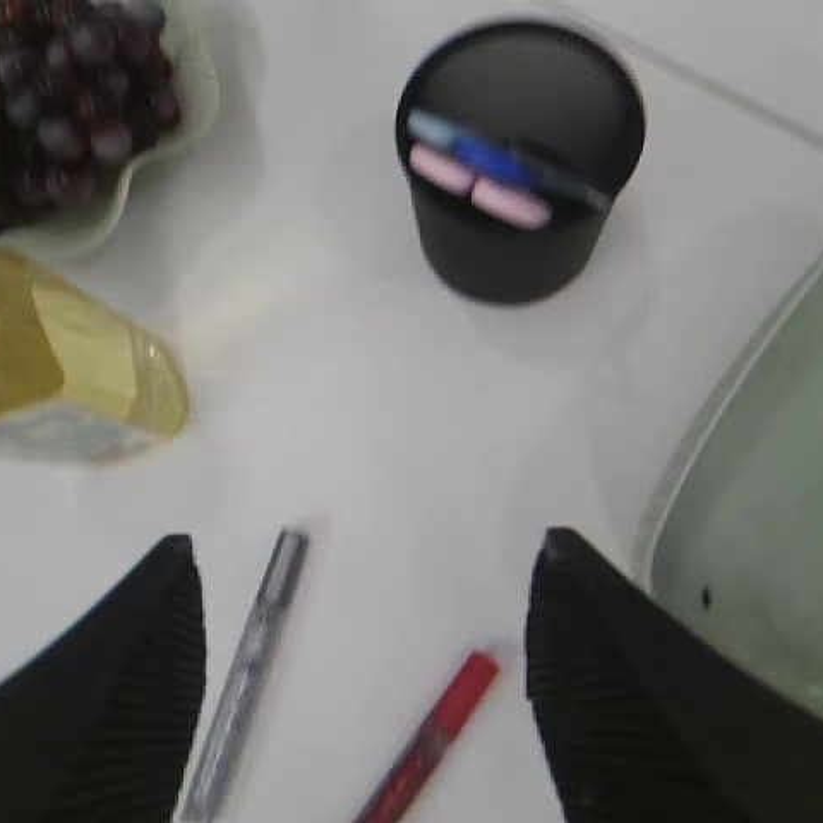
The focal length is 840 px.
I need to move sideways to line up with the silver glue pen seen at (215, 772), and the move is 6 cm left.
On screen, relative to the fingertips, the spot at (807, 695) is lower.
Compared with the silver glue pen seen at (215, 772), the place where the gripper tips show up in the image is higher.
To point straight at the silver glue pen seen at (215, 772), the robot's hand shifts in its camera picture down.
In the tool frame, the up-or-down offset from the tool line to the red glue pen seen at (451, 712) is 18 cm down.
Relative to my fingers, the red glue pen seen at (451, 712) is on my right.
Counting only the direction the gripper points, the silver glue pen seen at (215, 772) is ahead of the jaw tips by 15 cm.
